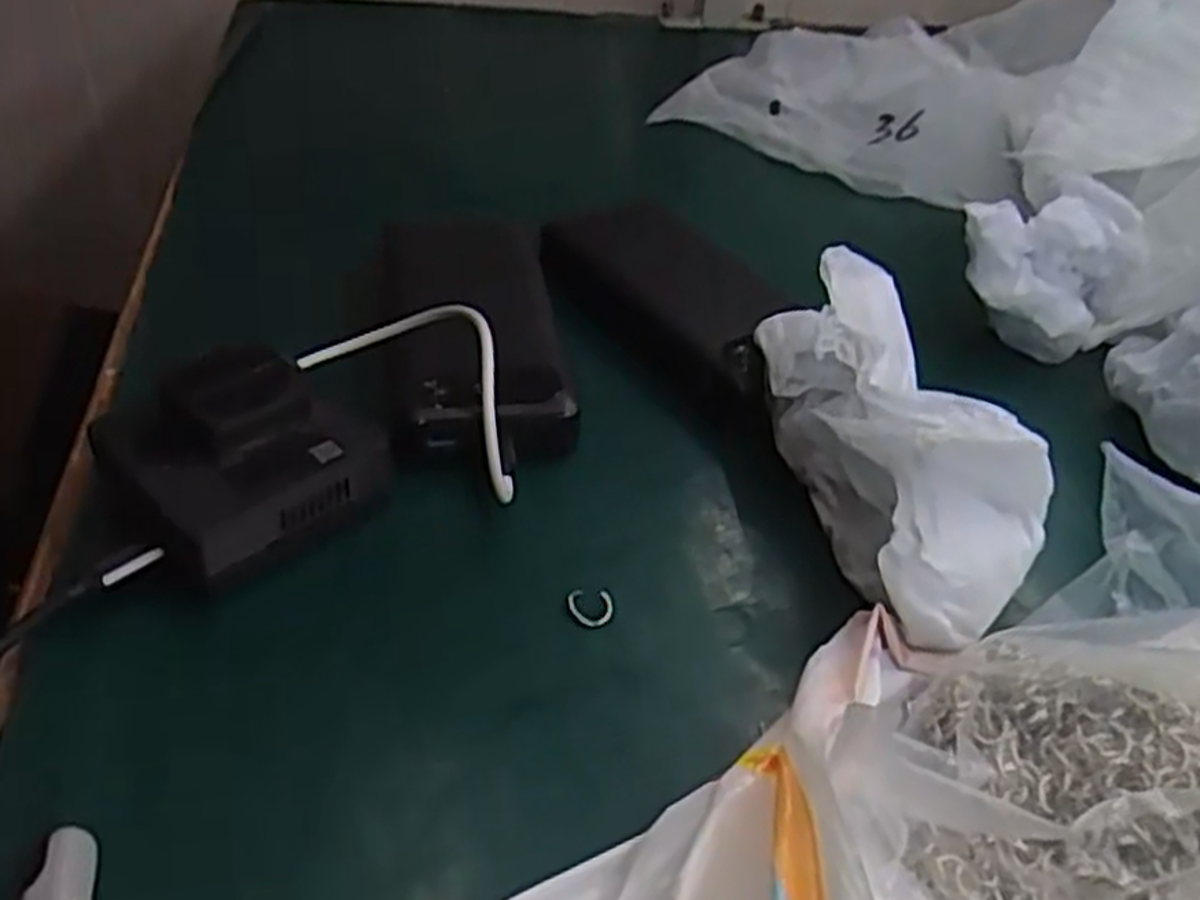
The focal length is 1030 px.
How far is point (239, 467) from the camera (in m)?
0.334
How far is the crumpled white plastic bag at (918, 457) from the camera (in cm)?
37.7
